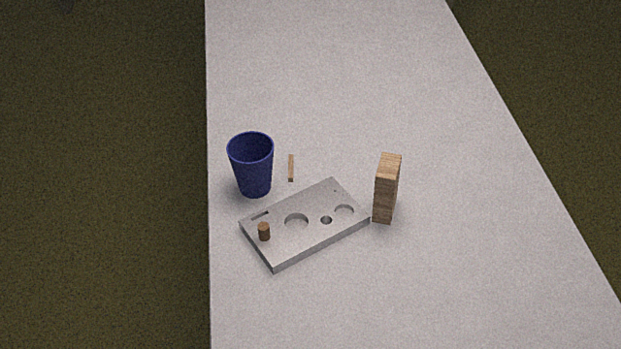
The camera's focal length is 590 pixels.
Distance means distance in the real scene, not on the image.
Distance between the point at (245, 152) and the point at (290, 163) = 0.09 m
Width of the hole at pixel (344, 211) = 0.03 m
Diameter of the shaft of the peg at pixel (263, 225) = 0.02 m
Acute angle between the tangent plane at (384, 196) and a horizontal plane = 90 deg
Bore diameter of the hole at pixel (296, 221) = 0.04 m
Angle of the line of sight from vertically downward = 45 deg
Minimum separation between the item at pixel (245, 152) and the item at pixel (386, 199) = 0.18 m
